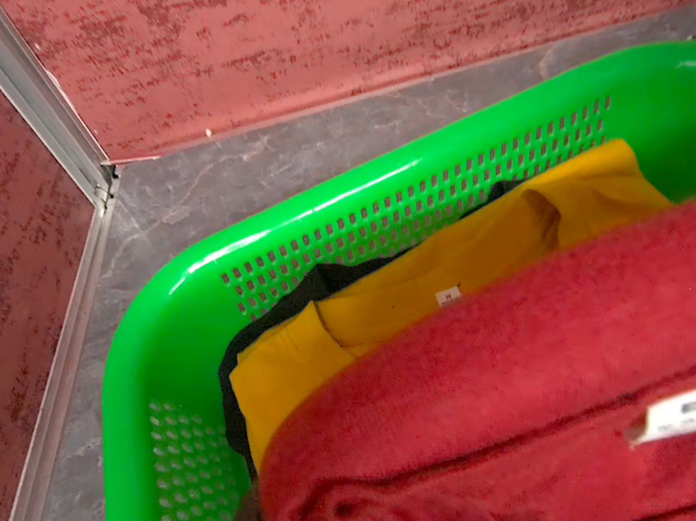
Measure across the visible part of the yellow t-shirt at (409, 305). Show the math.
Real size ≈ 26.8 cm
Opposite edges: (242, 411), (637, 162)
Apparent size = √((637 - 242)² + (411 - 162)²) = 467 px
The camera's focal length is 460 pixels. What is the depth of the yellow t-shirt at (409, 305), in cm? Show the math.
Depth = focal length · real size / apparent size = 460 · 26.8 / 467 = 26.4 cm
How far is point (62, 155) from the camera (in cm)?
50.1
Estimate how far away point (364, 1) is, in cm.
43.1
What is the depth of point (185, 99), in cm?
50.0
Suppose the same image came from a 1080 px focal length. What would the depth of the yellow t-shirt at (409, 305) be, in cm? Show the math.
Depth = focal length · real size / apparent size = 1080 · 26.8 / 467 = 62.0 cm
